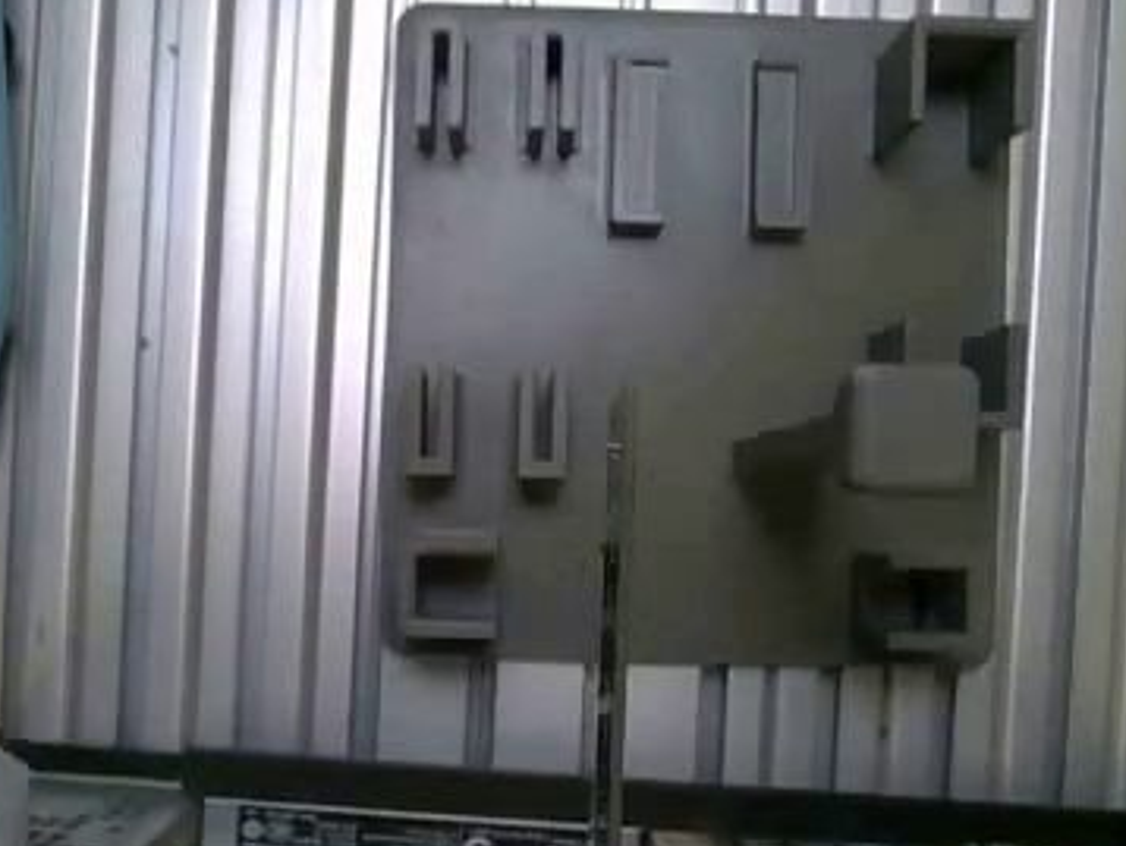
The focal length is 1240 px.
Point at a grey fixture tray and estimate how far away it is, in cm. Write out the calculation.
Pixel: (740, 221)
Endpoints: (696, 663), (712, 15)
Size in the image = sqrt((712 - 696)^2 + (663 - 15)^2) = 648 px
True size ≈ 21.7 cm
Depth = focal length * true size / size in the image = 1240 * 21.7 / 648 = 41.5 cm
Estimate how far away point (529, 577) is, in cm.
41.5
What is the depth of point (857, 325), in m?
0.413
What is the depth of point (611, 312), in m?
0.412
